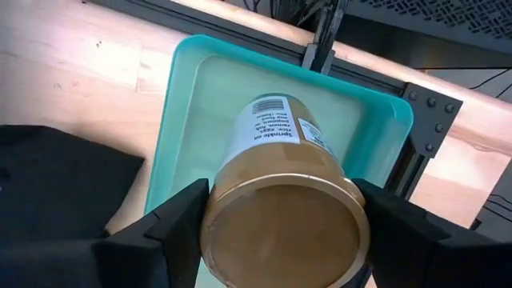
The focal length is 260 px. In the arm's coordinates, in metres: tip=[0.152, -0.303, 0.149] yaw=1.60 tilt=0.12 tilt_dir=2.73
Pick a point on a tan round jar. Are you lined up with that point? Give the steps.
Tan round jar: at (280, 184)
Going straight down, the gripper lands at: (282, 189)
Error right in the picture ≈ -0.005 m
Error up in the picture ≈ 0.013 m
Picture right, in the arm's axes = (cos(yaw), sin(yaw)) = (cos(1.60), sin(1.60)) = (-0.029, 1.000)
Picture up, in the arm's axes = (-sin(yaw), cos(yaw)) = (-1.000, -0.029)
Move = error right × picture right + error up × picture up = -0.005 × (-0.029, 1.000) + 0.013 × (-1.000, -0.029) = (-0.013, -0.005) m
New position = tip + move = (0.152, -0.303) + (-0.013, -0.005) = (0.139, -0.308) m
Distance to move = √((-0.013)² + (-0.005)²) = 0.014 m
Lined up (within 0.02 m)? 0.014 < 0.02, so yes
